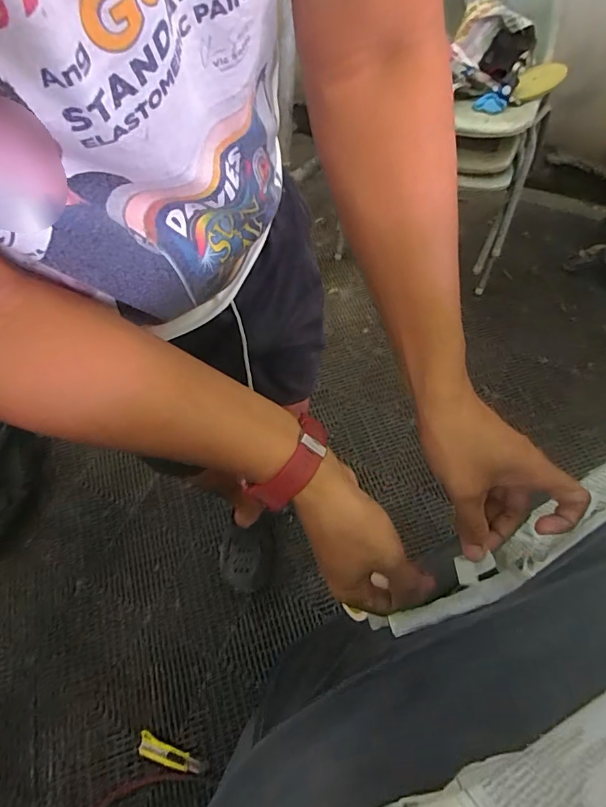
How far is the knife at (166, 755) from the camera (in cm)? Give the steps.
Edge pixels: (140, 738), (202, 771)
True size across the view ≈ 15.3 cm
Size in the image = √((202 − 140)² + (771 − 738)²) = 70 px
Focal length ≈ 440 px
Distance from the camera = focal length × true size / size in the image = 440 × 15.3 / 70 = 96.2 cm
